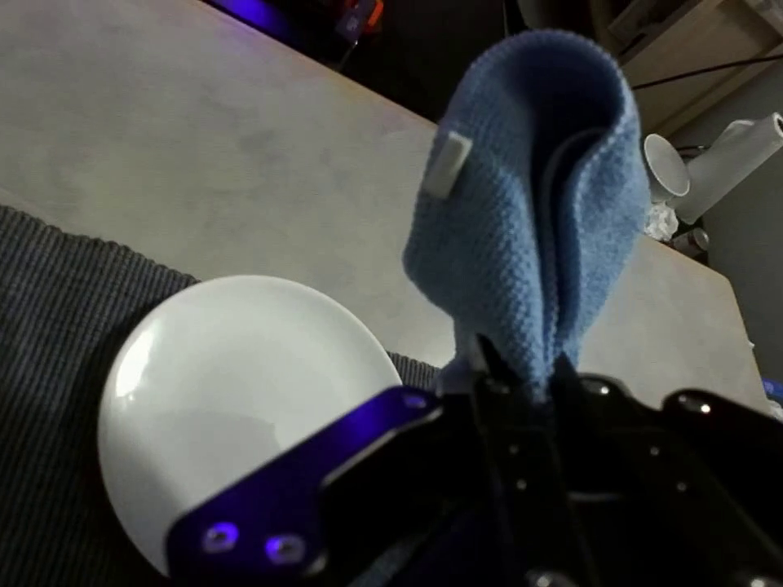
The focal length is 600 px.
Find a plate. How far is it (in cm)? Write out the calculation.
Pixel: (251, 361)
Endpoints: (105, 487), (333, 300)
Apparent size = sqrt((333 - 105)^2 + (487 - 300)^2) = 295 px
Actual size ≈ 12.2 cm
Depth = focal length * actual size / apparent size = 600 * 12.2 / 295 = 24.8 cm
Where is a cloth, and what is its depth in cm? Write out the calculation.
Pixel: (519, 243)
Endpoints: (475, 335), (594, 45)
Apparent size = sqrt((594 - 475)^2 + (335 - 45)^2) = 313 px
Actual size ≈ 7.1 cm
Depth = focal length * actual size / apparent size = 600 * 7.1 / 313 = 13.6 cm
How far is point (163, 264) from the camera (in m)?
0.266
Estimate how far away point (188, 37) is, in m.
0.330
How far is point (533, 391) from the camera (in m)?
0.132
